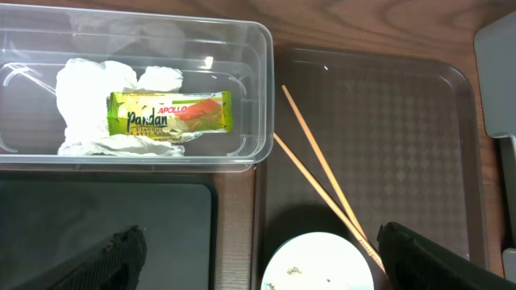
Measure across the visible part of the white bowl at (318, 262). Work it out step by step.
Physical size ≈ 10.3 cm
Edge pixels: (270, 261), (365, 261)
Apparent size = 365 - 270 = 95 px
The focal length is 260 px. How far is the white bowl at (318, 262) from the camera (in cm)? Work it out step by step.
Depth = focal length · physical size / apparent size = 260 · 10.3 / 95 = 28.2 cm
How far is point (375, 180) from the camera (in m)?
0.340
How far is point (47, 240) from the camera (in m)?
0.284
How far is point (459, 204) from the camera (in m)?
0.349
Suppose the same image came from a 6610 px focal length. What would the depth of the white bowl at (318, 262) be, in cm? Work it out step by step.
Depth = focal length · physical size / apparent size = 6610 · 10.3 / 95 = 716.7 cm
